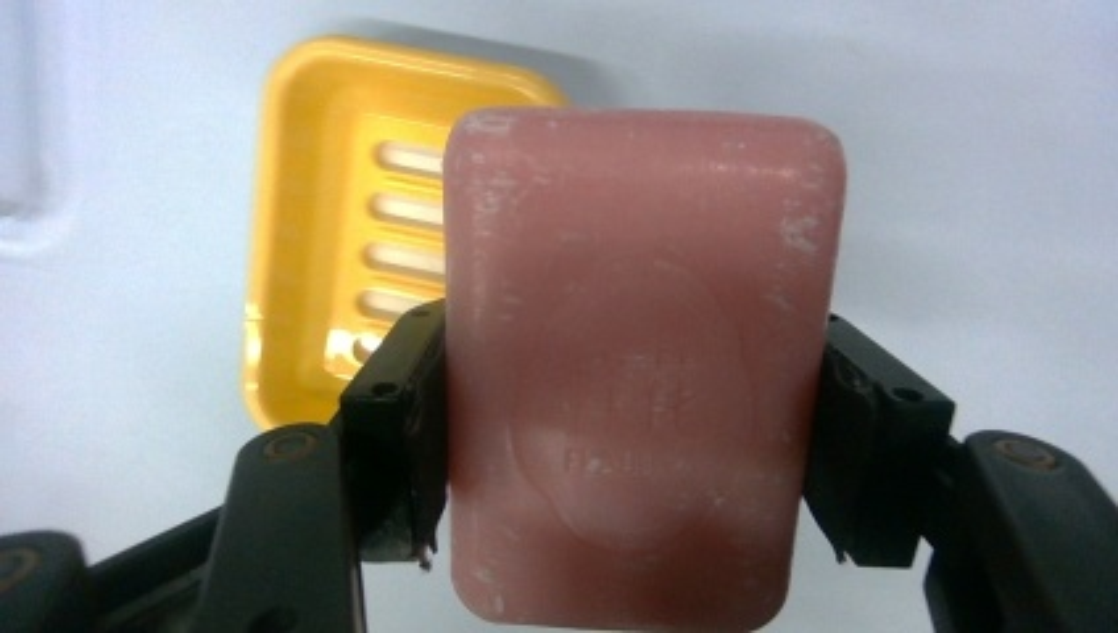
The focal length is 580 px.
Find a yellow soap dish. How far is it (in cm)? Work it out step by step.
Position in the image: (367, 98)
Opposite edges: (243, 363), (438, 53)
Size in the image = √((438 − 243)² + (363 − 53)²) = 366 px
True size ≈ 11.6 cm
Depth = focal length × true size / size in the image = 580 × 11.6 / 366 = 18.4 cm
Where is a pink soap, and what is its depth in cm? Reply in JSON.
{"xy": [642, 222], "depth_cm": 6.3}
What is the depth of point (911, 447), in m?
0.064
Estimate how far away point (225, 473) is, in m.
0.236
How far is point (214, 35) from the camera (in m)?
0.200
